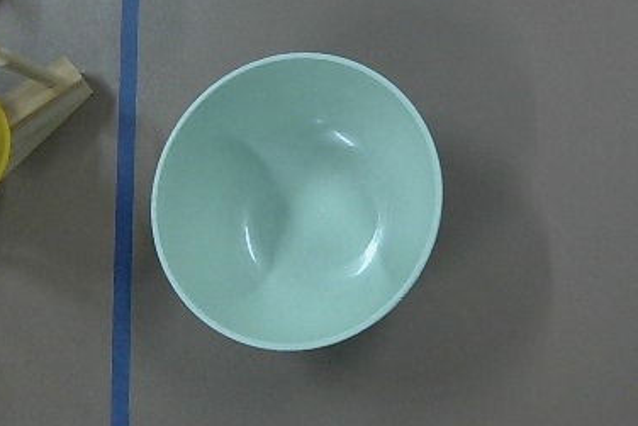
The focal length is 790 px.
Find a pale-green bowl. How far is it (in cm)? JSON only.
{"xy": [296, 201], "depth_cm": 40.4}
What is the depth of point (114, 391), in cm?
41.0
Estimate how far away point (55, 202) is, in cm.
43.3
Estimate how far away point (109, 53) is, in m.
0.443
